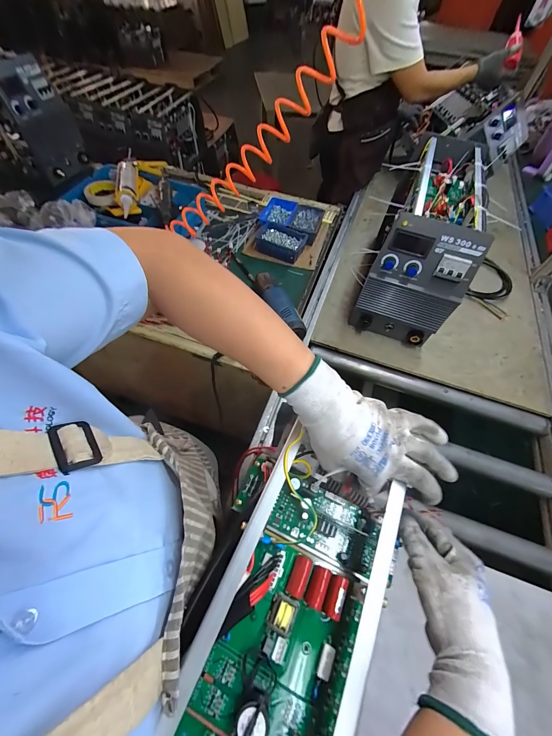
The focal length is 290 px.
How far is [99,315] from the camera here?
20.6cm

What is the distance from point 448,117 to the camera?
1213mm

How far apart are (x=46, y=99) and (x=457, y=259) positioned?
1423 mm

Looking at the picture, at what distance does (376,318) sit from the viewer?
72.8 cm

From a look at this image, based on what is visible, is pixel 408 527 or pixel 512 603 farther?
pixel 512 603

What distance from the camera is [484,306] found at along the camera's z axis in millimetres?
872

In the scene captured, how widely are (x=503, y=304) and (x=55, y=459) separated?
1128 mm

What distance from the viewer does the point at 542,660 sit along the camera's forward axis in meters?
0.442

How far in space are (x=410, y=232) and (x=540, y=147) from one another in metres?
1.594

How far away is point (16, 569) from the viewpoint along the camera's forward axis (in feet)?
0.509

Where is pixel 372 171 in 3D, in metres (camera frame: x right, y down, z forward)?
(0.426, -0.868, 1.260)

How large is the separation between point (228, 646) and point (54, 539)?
0.608 feet

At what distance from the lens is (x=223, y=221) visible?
3.285ft

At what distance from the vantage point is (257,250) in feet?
3.038

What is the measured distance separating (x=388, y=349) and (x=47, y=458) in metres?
0.735

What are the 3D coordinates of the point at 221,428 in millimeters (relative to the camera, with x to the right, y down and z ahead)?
(-206, 227, 1074)

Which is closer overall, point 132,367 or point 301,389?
point 301,389

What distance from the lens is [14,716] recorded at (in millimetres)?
135

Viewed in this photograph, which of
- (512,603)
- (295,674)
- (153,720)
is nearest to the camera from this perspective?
(153,720)

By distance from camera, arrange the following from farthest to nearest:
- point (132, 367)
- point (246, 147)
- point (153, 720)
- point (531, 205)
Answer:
point (531, 205) > point (132, 367) > point (246, 147) > point (153, 720)

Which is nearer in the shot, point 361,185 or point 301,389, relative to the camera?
point 301,389

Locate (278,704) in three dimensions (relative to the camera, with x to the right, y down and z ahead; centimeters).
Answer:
(0.2, 27.3, 23.1)

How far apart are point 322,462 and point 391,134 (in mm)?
1435
